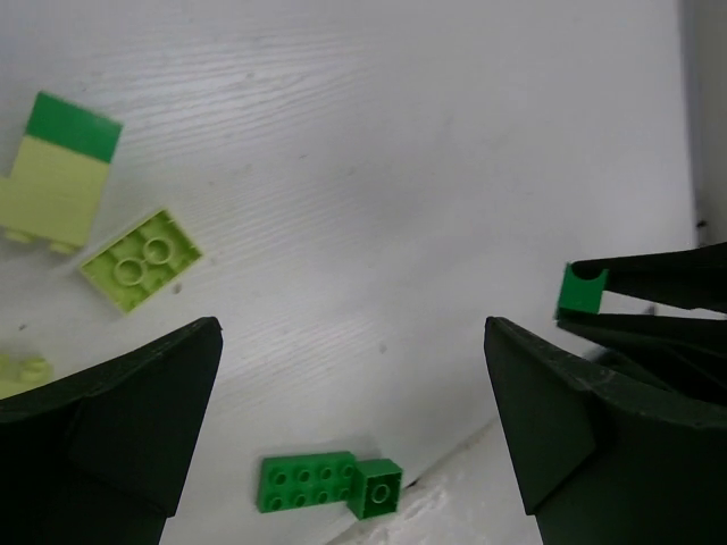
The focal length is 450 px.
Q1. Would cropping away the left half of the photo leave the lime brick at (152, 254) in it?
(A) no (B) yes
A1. (A)

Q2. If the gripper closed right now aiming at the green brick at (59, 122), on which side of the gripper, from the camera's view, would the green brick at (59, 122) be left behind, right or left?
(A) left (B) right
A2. (A)

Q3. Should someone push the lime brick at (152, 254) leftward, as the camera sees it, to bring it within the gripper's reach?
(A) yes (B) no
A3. (B)

